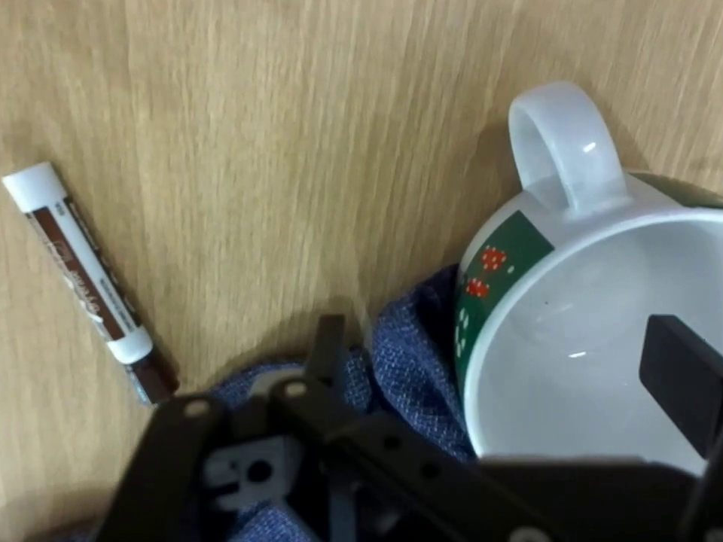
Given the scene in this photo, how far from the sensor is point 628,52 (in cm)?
20.2

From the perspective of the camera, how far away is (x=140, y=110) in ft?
0.718

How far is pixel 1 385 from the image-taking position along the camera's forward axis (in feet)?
0.903

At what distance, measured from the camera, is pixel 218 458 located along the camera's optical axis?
102 mm

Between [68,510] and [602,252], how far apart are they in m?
0.305

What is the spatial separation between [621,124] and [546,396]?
0.374 feet

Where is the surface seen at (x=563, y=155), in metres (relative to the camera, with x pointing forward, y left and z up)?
(0.148, -0.055, 0.032)

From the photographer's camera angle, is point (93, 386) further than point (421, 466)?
Yes

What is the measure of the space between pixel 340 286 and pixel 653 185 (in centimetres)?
13.2

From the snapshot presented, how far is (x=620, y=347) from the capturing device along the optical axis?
241mm

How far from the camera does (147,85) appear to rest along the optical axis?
21.5cm

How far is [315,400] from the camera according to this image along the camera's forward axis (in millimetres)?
111

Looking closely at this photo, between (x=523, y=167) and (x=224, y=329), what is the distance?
14.9cm

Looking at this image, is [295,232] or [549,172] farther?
[295,232]

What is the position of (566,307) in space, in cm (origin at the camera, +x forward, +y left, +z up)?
(23.6, -8.9, -1.6)

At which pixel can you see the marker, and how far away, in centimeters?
[86,274], 23.1 centimeters

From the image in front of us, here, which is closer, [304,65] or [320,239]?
[304,65]

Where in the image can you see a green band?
(478, 290)

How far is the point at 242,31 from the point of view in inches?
8.10
